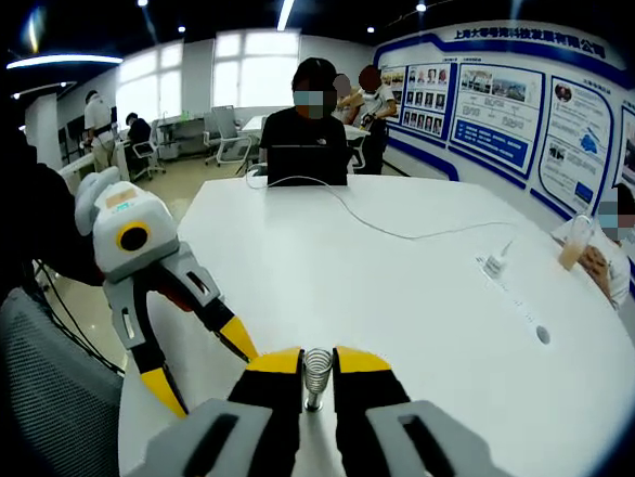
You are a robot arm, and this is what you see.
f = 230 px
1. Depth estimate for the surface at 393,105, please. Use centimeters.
Around 192.9cm.
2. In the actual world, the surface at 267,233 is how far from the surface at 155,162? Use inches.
Around 179.3in, point to point.
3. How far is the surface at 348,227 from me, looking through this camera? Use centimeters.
Somewhere near 45.0cm.
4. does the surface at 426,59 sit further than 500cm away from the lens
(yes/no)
no
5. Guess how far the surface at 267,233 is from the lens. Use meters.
Approximately 0.415m.
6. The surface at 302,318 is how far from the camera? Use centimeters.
It's roughly 26.3cm from the lens.
